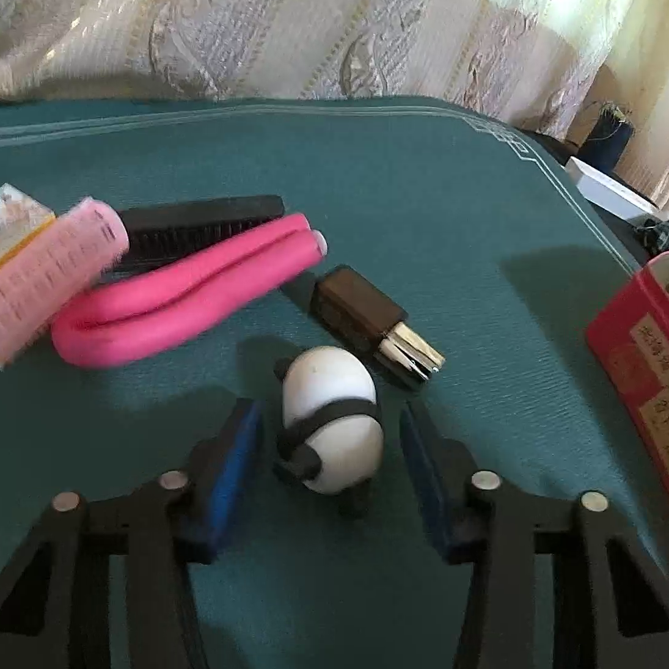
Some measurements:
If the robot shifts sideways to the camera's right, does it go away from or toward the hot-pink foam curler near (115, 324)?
Away from
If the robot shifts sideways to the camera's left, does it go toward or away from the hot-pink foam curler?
Toward
